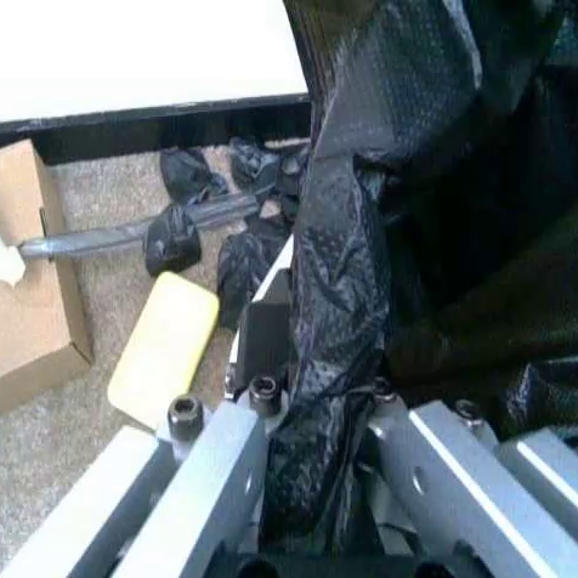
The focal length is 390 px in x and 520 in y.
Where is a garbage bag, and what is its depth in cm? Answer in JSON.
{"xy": [191, 182], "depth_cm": 47.1}
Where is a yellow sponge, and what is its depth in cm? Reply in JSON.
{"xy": [157, 367], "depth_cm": 37.2}
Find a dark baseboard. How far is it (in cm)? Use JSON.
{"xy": [89, 136], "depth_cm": 45.1}
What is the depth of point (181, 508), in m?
0.07
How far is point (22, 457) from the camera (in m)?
0.37
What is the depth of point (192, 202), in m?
0.47
